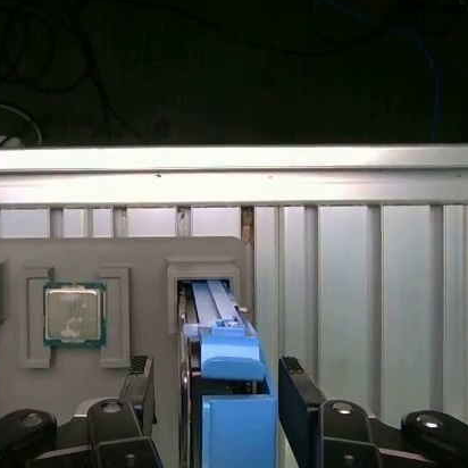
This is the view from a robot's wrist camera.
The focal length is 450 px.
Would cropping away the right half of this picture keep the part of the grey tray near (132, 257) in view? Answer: yes
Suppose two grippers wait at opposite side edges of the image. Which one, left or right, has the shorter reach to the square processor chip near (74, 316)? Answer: left
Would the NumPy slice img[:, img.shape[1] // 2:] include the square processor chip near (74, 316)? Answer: no
